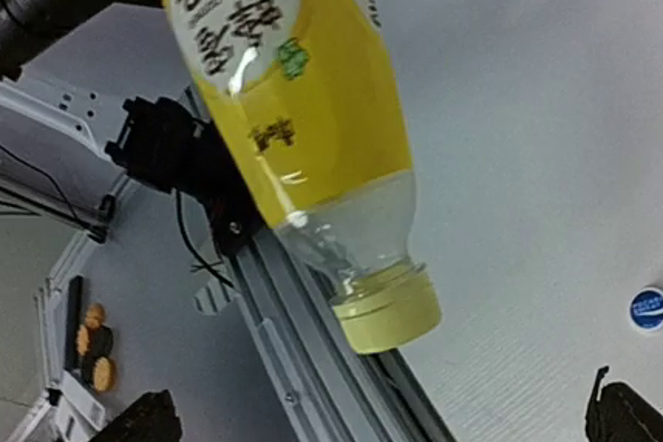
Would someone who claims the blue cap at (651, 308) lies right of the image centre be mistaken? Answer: No
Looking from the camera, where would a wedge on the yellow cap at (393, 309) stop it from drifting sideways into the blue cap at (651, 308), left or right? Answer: Right
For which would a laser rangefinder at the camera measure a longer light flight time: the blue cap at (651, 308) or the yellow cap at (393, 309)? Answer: The blue cap
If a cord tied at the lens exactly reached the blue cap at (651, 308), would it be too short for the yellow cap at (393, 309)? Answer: No
